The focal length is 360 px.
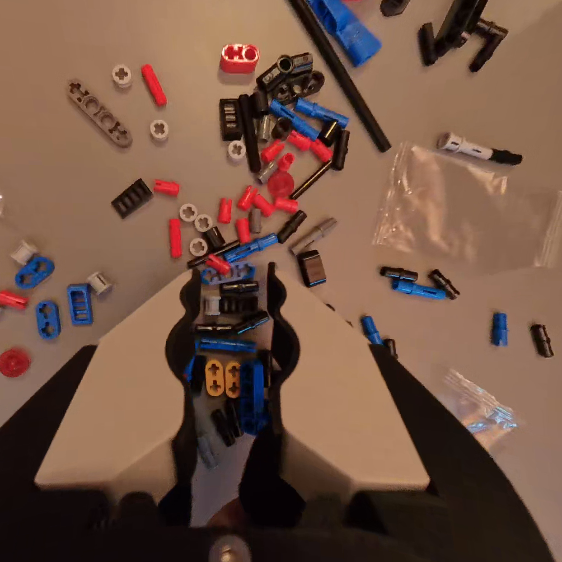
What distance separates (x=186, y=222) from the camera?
0.499 feet

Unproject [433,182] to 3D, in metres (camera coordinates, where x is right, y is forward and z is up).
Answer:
(0.068, 0.183, 0.045)

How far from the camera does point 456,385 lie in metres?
0.185

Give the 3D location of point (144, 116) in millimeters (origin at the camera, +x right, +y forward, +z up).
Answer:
(-58, 149, 68)

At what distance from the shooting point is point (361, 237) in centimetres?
17.4

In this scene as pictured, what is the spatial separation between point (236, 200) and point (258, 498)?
0.440ft

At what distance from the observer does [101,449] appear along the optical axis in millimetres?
62

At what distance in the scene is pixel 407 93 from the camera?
0.180 metres

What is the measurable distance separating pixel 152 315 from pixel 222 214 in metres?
0.066

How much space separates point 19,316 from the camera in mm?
134

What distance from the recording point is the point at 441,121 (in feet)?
0.605

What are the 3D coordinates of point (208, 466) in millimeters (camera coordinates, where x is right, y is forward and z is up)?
(-33, 151, -81)

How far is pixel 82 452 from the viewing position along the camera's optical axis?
60 millimetres

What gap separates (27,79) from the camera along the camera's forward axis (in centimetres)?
13.7

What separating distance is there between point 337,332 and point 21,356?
0.124 meters
